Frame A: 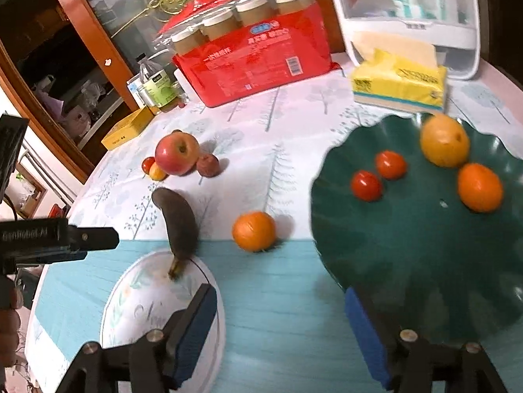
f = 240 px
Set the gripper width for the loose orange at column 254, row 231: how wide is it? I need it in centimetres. Approximately 4 centimetres
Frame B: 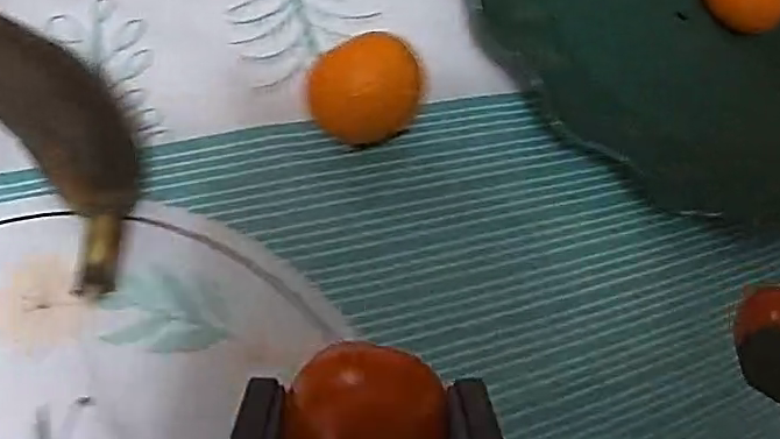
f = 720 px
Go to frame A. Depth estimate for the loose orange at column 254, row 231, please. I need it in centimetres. Approximately 20 centimetres
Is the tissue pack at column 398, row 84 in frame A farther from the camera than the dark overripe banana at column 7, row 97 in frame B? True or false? True
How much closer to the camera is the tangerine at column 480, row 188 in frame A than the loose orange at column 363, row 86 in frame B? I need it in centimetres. 8 centimetres
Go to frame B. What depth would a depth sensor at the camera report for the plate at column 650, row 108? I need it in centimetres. Approximately 28 centimetres
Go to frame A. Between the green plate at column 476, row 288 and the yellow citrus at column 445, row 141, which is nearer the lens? The green plate
